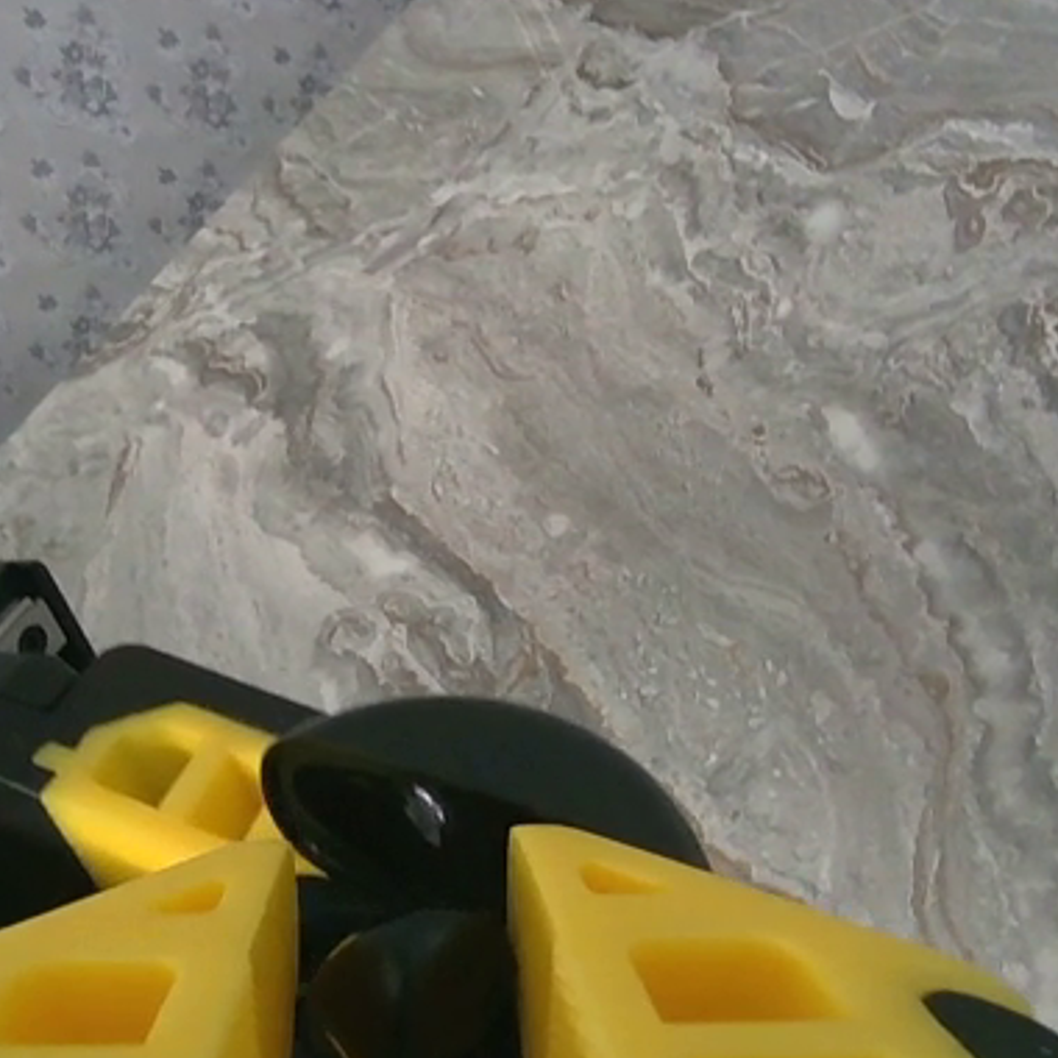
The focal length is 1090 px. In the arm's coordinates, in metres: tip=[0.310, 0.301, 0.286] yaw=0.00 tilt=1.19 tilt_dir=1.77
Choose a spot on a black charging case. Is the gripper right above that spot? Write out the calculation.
Black charging case: at (452, 786)
Going straight down, the gripper lands at: (454, 919)
Error right in the picture ≈ 0.005 m
Error up in the picture ≈ 0.008 m
Picture right, in the arm's axes = (cos(yaw), sin(yaw)) = (cos(0.00), sin(0.00)) = (1.000, 0.000)
Picture up, in the arm's axes = (-sin(yaw), cos(yaw)) = (0.000, 1.000)
Move = error right × picture right + error up × picture up = 0.005 × (1.000, 0.000) + 0.008 × (0.000, 1.000) = (0.005, 0.008) m
Goal = tip + move = (0.310, 0.301) + (0.005, 0.008) = (0.315, 0.309) m
Length of the move = √(0.005² + 0.008²) = 0.009 m
Lined up (within 0.02 m)? 0.009 < 0.02, so yes
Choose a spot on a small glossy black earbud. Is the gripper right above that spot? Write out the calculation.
Small glossy black earbud: at (407, 1020)
Going straight down, the gripper lands at: (454, 919)
Error right in the picture ≈ 0.003 m
Error up in the picture ≈ -0.012 m
Picture right, in the arm's axes = (cos(yaw), sin(yaw)) = (cos(0.00), sin(0.00)) = (1.000, 0.000)
Picture up, in the arm's axes = (-sin(yaw), cos(yaw)) = (0.000, 1.000)
Move = error right × picture right + error up × picture up = 0.003 × (1.000, 0.000) + (-0.012) × (0.000, 1.000) = (0.003, -0.012) m
Goal = tip + move = (0.310, 0.301) + (0.003, -0.012) = (0.313, 0.289) m
Length of the move = √(0.003² + (-0.012)²) = 0.012 m
Lined up (within 0.02 m)? 0.012 < 0.02, so yes
